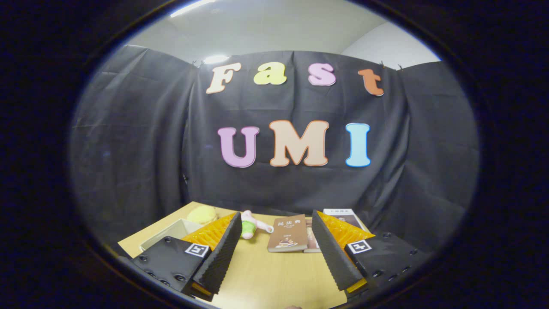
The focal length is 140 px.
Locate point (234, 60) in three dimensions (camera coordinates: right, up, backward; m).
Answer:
(-0.367, 0.971, -0.866)

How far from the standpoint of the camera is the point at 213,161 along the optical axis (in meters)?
0.96

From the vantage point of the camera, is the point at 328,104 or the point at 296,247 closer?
the point at 296,247

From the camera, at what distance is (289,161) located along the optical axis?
885 millimetres

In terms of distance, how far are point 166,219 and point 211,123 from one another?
829 mm

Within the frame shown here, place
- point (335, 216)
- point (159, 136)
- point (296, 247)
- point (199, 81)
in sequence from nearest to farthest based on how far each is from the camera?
point (296, 247) < point (335, 216) < point (159, 136) < point (199, 81)

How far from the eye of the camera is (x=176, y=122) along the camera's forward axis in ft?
2.71

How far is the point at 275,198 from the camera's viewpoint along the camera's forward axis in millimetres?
933

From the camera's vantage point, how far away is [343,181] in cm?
81.4

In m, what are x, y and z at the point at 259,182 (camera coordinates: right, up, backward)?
(-0.126, -0.176, -0.937)

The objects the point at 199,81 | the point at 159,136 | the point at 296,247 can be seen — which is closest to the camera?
the point at 296,247

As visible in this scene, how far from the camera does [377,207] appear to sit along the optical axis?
0.72 m

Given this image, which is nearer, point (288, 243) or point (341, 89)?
point (288, 243)

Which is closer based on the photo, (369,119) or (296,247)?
(296,247)

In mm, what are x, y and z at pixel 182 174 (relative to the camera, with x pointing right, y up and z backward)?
(-764, -132, -933)

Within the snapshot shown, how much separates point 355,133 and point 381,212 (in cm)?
65.0

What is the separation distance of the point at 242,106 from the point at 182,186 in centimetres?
85.4

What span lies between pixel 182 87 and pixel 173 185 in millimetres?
890

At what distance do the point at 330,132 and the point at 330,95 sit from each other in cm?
28.7

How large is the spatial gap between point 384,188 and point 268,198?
2.648 ft

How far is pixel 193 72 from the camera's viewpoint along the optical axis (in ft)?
2.77

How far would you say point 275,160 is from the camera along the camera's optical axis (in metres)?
0.90

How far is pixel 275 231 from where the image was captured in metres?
0.58
